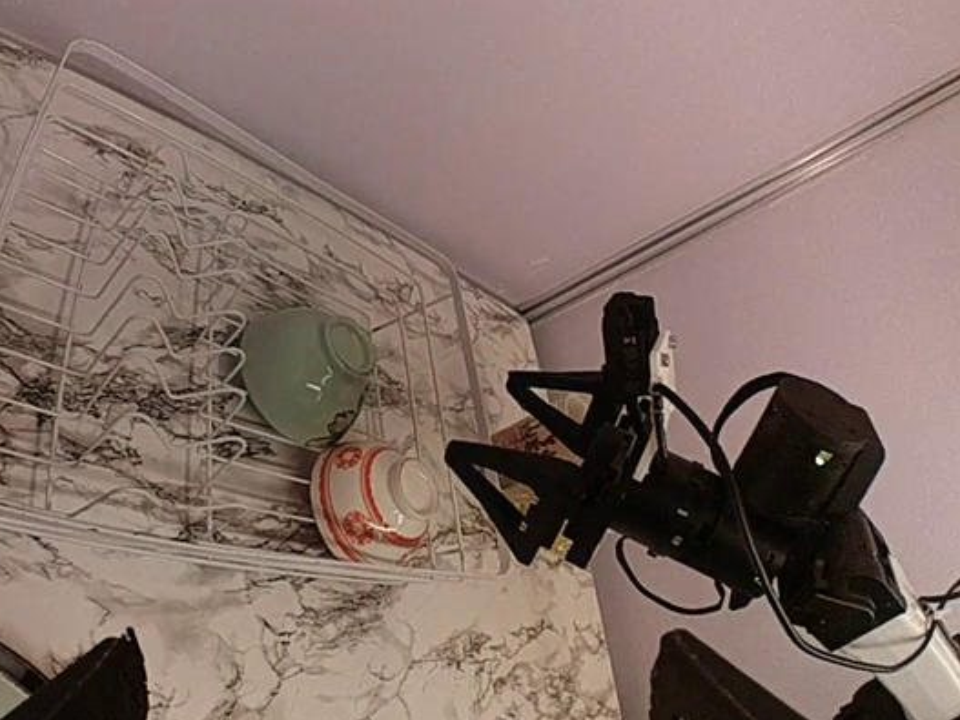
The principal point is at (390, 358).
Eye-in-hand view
- To reach the smooth pale green cup, what x, y, z offset in cm should be added to the fingertip position? Axes are the camera's: x right, y down, z forward.
= (-6.1, -4.5, 35.7)
